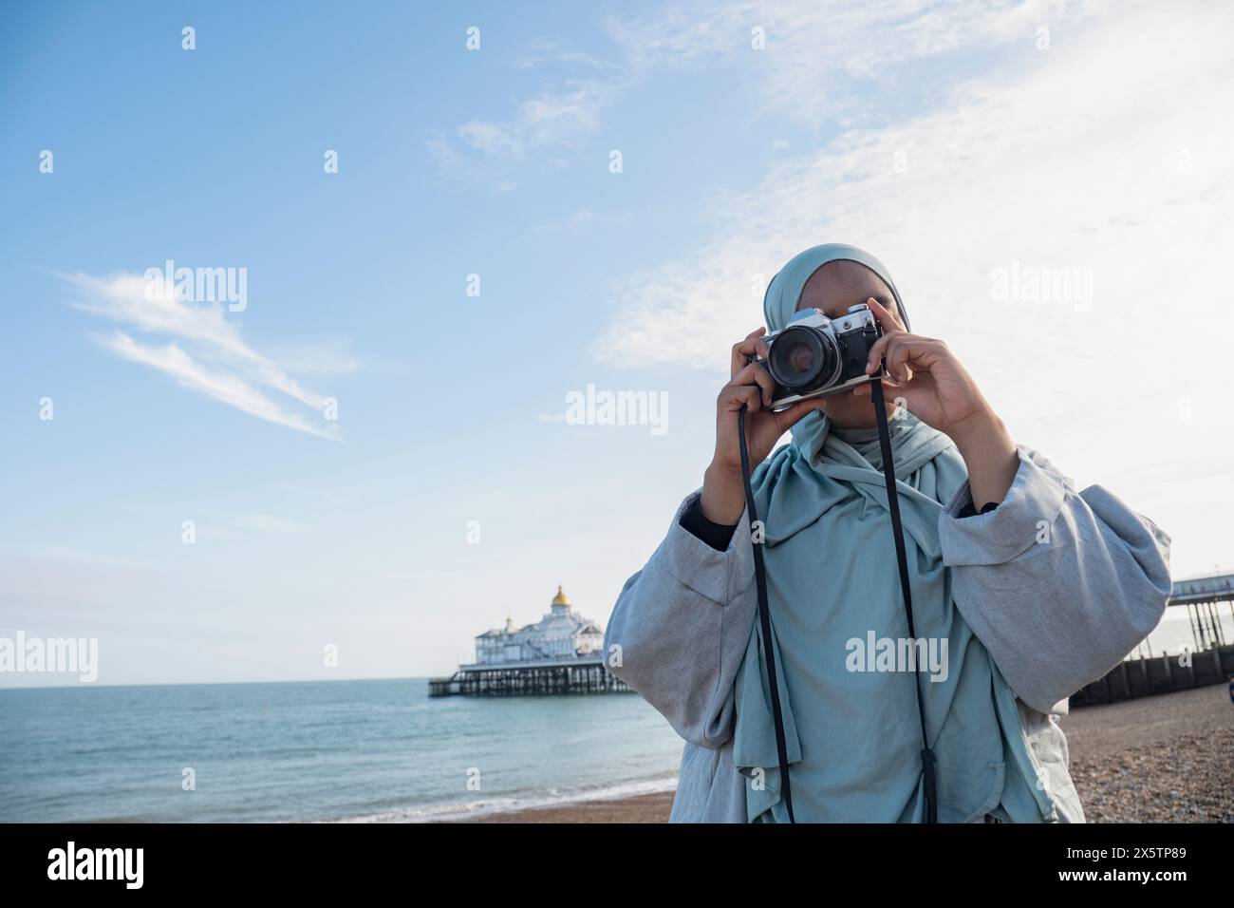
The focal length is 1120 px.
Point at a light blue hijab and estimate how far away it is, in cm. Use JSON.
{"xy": [862, 604], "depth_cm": 150.4}
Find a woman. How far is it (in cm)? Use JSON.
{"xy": [842, 591], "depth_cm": 153.3}
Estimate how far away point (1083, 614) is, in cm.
139.1
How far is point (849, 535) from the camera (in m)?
1.561
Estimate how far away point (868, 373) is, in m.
1.568
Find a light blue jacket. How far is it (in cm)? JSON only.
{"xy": [990, 591], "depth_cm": 142.8}
